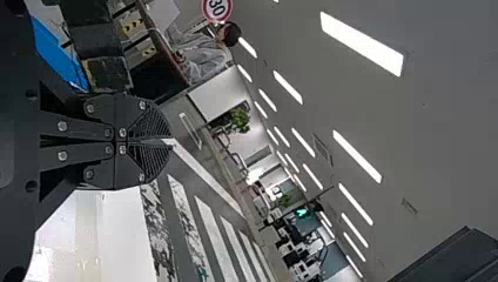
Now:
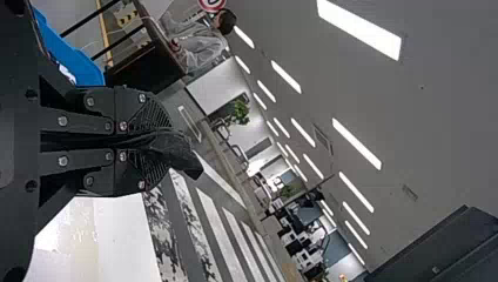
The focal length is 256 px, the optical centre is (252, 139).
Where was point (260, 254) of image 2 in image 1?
[257, 265]
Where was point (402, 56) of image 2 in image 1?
[404, 74]
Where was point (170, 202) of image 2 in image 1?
[169, 211]
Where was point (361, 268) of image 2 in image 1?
[358, 281]
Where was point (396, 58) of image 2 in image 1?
[398, 74]
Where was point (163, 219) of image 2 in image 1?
[161, 228]
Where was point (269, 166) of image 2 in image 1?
[268, 174]
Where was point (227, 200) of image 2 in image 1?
[225, 209]
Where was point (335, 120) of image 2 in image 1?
[335, 132]
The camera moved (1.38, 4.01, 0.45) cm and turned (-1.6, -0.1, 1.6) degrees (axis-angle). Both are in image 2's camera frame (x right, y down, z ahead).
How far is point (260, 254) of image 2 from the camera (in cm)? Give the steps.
In image 1: (257, 265)
Lens distortion: small
Corrected for the turn = (257, 265) rotated by (1.6, 0.1, -1.6) degrees = (261, 256)
Parallax in y = 256 - 254 = 2 px, too small to triangulate
Depth ~ 513.7 cm
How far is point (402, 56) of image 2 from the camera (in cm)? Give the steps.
In image 1: (404, 74)
Lens distortion: small
Corrected for the turn = (404, 74) rotated by (1.6, 0.1, -1.6) degrees = (404, 62)
Parallax in y = 62 - 56 = 6 px, too small to triangulate
Depth ~ 243.1 cm
